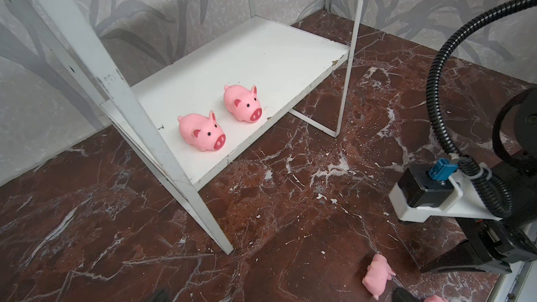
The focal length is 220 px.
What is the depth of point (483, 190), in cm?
18.6
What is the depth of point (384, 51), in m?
0.61
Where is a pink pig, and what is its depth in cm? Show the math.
Position in the image: (200, 131)
Endpoints: (181, 135), (221, 129)
Apparent size = sqrt((221 - 181)^2 + (135 - 129)^2) = 40 px
Actual size: about 4.0 cm
Depth = focal length * actual size / apparent size = 220 * 4.0 / 40 = 22.0 cm
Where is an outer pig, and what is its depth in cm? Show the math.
Position in the image: (380, 273)
Endpoints: (368, 289), (387, 262)
Apparent size = sqrt((387 - 368)^2 + (289 - 262)^2) = 33 px
Actual size: about 4.0 cm
Depth = focal length * actual size / apparent size = 220 * 4.0 / 33 = 26.7 cm
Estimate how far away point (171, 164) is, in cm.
17.7
